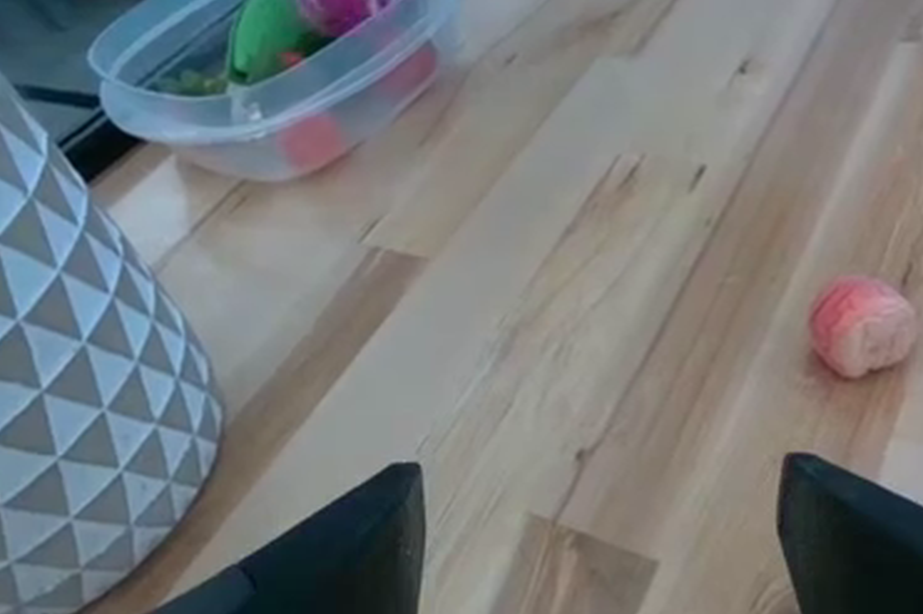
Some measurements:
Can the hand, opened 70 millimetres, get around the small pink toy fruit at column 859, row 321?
Yes.
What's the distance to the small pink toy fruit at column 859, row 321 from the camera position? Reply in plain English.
223 millimetres from the camera.
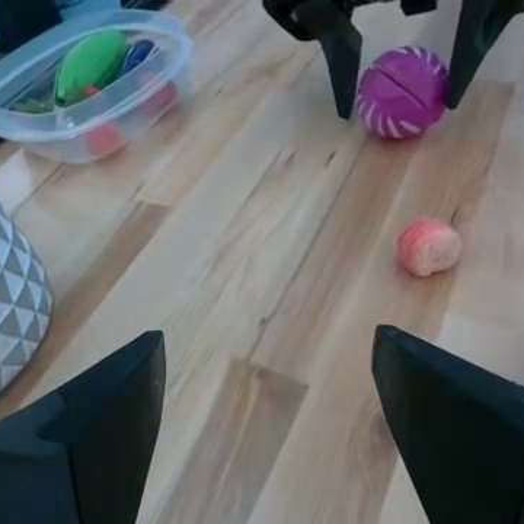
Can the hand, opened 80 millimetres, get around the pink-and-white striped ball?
Yes.
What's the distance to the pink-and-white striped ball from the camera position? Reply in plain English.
283 millimetres from the camera.
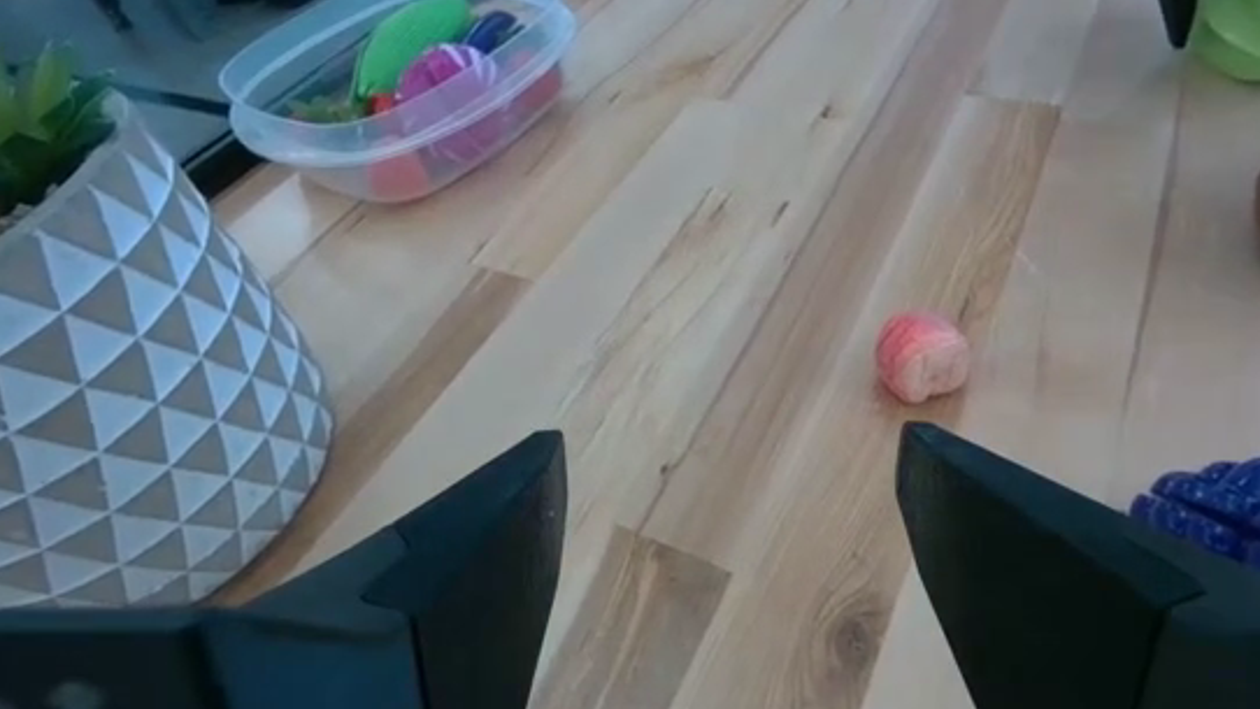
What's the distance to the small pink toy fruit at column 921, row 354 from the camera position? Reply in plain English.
231 millimetres from the camera.
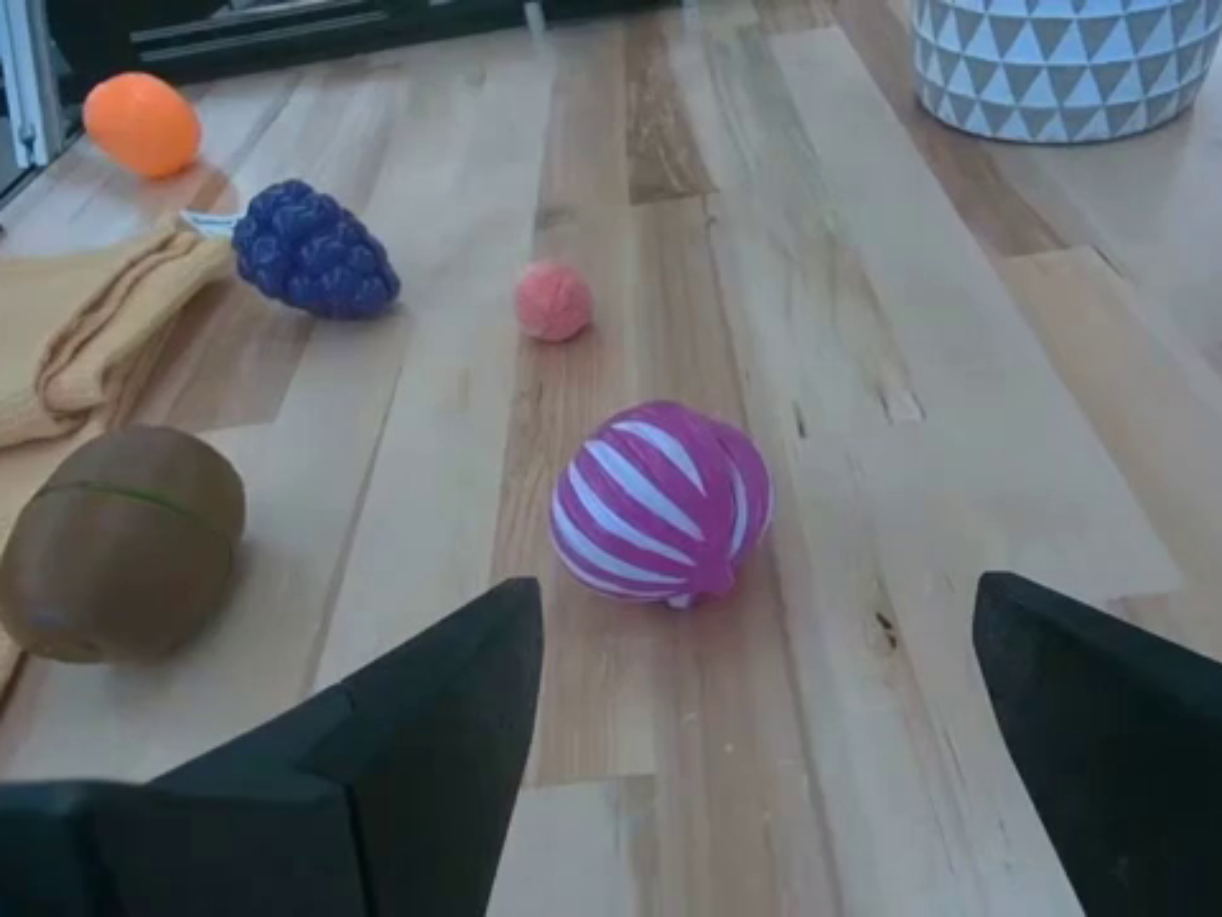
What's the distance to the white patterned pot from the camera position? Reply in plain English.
332 millimetres from the camera.
